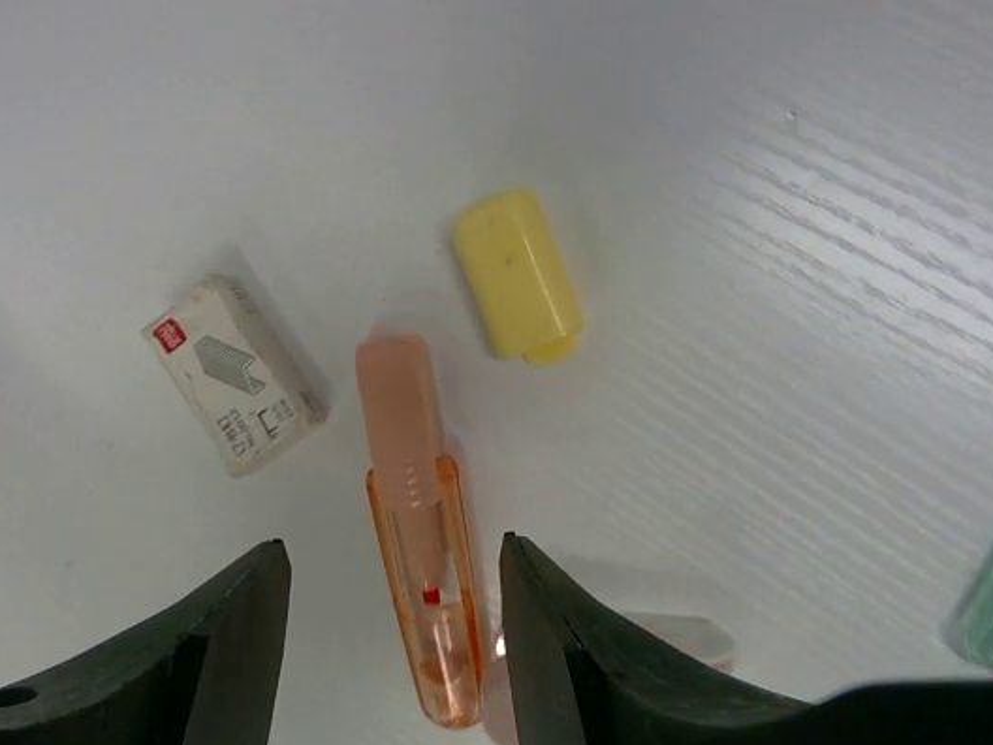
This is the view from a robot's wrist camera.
nearer jaws the orange highlighter vs the eraser near (220, 352) - The orange highlighter.
